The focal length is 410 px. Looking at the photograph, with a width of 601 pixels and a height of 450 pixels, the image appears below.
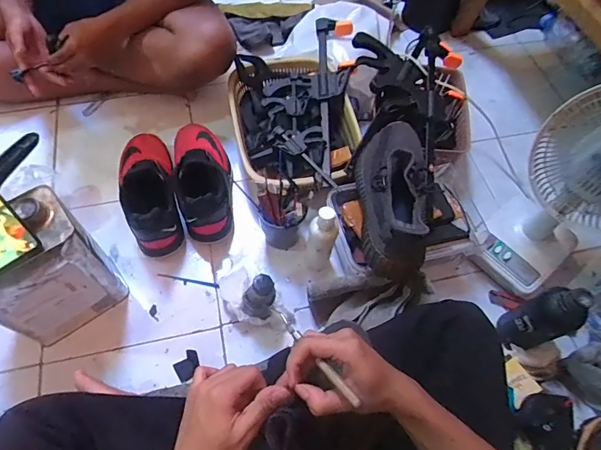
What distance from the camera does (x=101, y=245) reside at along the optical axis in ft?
2.484

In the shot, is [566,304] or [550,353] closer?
[566,304]

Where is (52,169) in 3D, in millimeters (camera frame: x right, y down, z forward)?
(-510, -113, 819)

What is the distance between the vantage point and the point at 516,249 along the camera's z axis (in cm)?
75.1

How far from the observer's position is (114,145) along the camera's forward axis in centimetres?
87.6

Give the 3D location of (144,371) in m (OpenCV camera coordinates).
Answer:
(-0.259, 0.241, 0.664)

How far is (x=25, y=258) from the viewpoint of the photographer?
0.505 meters

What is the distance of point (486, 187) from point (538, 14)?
0.585 metres

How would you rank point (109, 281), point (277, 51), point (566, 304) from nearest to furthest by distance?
point (566, 304) → point (109, 281) → point (277, 51)

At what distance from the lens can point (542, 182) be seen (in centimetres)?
67.2

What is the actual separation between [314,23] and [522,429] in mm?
893

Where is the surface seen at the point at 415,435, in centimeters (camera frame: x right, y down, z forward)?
(11.7, 21.6, 42.4)

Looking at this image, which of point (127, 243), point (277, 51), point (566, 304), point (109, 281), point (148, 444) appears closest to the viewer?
point (148, 444)

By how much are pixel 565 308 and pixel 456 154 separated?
0.356m

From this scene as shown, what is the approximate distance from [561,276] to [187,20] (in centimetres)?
90.9

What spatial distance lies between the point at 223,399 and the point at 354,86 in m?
0.706

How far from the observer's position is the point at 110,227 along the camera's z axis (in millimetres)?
776

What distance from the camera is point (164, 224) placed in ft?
2.235

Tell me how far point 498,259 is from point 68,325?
29.37 inches

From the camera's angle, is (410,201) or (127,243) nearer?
(410,201)

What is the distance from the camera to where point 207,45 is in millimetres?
774

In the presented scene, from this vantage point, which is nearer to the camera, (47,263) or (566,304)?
(47,263)

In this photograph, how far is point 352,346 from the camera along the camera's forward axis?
0.399m
